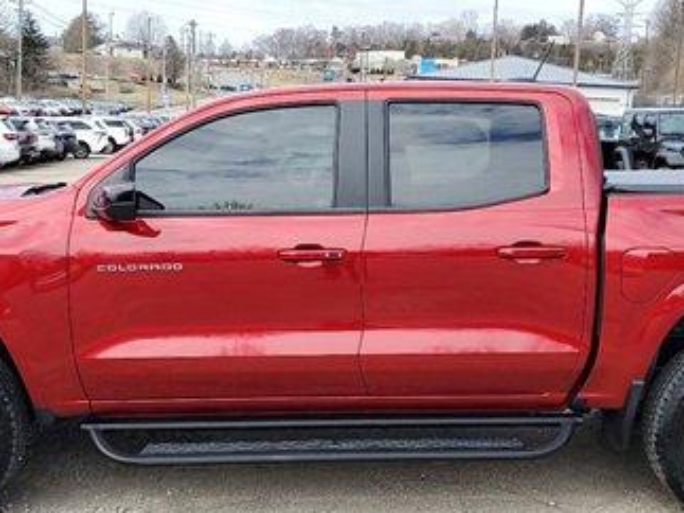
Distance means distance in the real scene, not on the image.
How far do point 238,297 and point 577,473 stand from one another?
6.13 ft

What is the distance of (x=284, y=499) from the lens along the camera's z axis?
437 cm

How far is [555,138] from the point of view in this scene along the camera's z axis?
4098 millimetres

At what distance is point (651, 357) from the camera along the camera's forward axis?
157 inches

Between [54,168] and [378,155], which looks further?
[54,168]

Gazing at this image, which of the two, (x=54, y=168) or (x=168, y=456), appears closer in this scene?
(x=168, y=456)

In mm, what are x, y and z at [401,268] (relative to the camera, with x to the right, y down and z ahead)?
(232, 46, 3922)

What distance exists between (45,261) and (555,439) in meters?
2.14

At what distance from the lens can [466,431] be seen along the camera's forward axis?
4124 millimetres

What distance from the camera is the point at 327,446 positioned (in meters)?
4.04

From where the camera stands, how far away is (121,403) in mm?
4121

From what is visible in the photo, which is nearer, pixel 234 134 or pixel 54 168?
pixel 234 134

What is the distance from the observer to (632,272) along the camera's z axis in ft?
12.9

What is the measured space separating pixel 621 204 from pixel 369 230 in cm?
101

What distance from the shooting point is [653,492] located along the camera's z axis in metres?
4.43

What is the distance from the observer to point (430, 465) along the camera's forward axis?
476 cm

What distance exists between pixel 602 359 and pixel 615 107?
46558mm

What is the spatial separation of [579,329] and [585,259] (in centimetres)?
28

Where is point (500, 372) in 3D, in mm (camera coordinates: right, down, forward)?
(634, 461, 3996)

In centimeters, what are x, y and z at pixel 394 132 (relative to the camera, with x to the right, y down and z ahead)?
(22, -50, 413)

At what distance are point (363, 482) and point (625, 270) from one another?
1.55 m
